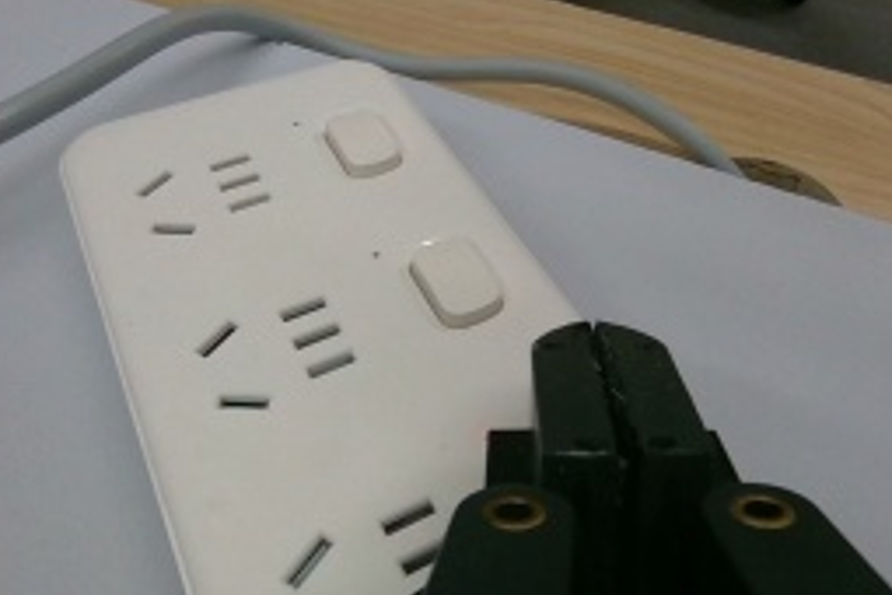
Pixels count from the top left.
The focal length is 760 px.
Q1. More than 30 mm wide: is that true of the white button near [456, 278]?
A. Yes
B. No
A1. B. No

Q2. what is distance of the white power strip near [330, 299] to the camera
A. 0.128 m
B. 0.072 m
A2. A. 0.128 m

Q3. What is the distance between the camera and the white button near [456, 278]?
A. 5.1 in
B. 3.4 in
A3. A. 5.1 in

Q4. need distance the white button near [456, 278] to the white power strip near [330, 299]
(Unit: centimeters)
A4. 2.1 cm

